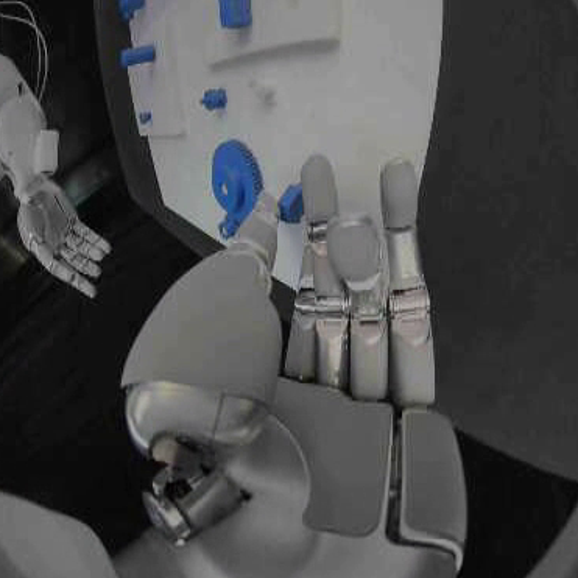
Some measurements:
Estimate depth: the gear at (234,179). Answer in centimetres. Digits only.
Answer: 16.0
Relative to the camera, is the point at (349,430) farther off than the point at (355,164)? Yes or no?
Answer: No.
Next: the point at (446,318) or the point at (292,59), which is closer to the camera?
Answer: point at (292,59)
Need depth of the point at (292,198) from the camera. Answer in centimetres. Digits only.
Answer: 13.4
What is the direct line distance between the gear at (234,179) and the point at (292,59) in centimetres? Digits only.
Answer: 8.7
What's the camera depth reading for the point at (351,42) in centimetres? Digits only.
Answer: 7.6
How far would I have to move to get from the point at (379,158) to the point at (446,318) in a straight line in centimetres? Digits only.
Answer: 9.9
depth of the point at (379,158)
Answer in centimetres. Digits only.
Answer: 10.3
